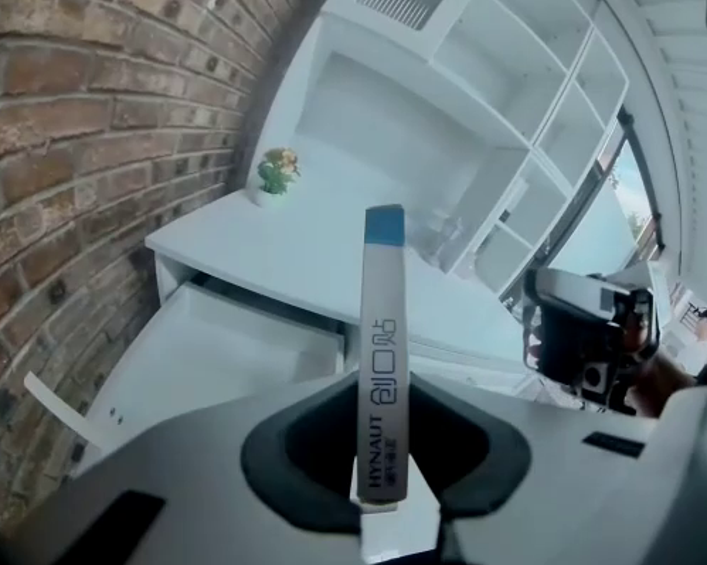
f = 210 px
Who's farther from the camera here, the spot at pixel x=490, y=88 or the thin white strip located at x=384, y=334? the spot at pixel x=490, y=88
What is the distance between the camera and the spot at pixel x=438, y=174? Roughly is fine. 31 in
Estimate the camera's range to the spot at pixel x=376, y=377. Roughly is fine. 4 in
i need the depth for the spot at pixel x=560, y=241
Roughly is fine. 48 in
